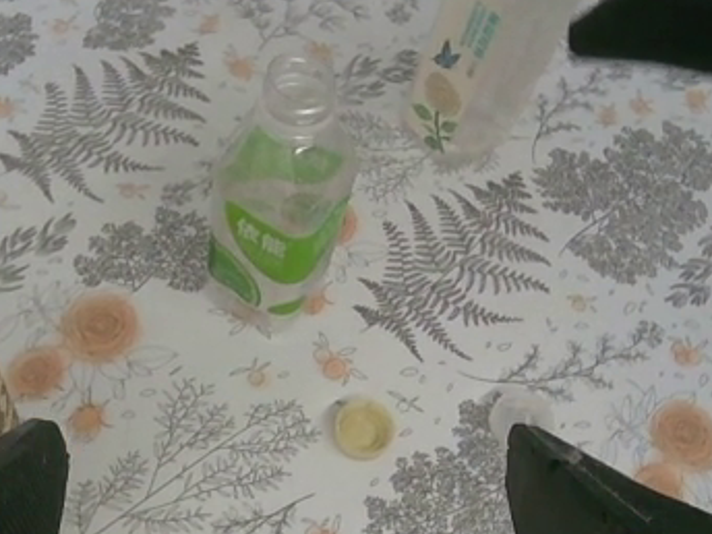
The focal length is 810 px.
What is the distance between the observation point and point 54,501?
0.457 feet

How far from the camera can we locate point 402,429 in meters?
0.43

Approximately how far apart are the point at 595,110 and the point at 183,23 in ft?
0.95

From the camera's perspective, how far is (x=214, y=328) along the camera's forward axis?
437 mm

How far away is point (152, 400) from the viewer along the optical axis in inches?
16.02

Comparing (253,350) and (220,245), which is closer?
(220,245)

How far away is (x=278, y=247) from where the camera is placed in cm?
37.2

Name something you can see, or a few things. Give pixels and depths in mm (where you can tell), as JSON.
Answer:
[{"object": "clear green-labelled bottle", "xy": [508, 15]}, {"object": "white cap", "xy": [518, 410]}, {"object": "squat green bottle", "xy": [282, 191], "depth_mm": 350}, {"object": "yellow cap", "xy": [365, 429], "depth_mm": 420}]

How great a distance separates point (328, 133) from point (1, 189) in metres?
0.23

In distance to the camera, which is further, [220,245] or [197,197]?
[197,197]

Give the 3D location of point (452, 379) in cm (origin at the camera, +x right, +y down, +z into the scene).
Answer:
(5.2, 6.2, 44.9)

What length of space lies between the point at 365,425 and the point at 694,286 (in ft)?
0.77

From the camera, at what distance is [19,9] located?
539mm

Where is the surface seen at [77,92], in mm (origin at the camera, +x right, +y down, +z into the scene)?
(-177, -111, 509)

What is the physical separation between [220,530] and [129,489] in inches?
1.93

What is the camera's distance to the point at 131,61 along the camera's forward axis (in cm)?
53.2

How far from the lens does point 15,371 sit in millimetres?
400

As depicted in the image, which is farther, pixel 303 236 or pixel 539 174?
pixel 539 174
